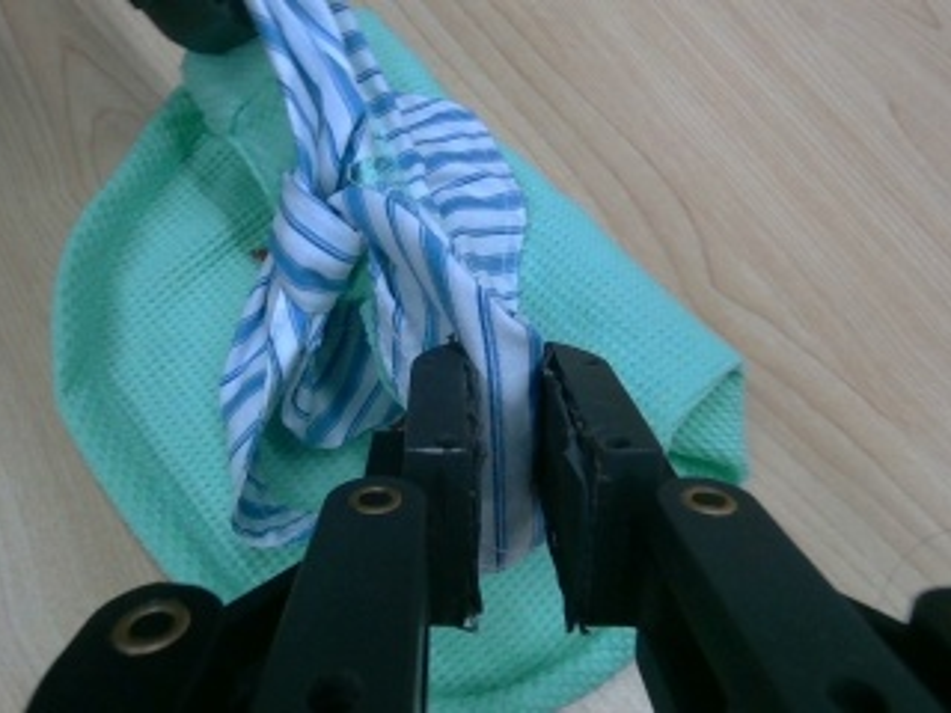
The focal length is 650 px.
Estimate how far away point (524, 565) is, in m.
0.153
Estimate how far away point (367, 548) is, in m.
0.060
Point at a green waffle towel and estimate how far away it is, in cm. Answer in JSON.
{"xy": [161, 265], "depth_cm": 17.1}
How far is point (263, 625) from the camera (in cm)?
6.2
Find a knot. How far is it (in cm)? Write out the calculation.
Location: (319, 245)
Opposite edges: (274, 222), (347, 283)
Span in the image = √((347 - 274)² + (283 - 222)²) = 95 px
Actual span ≈ 1.4 cm
Depth = focal length × actual span / span in the image = 650 × 1.4 / 95 = 9.6 cm
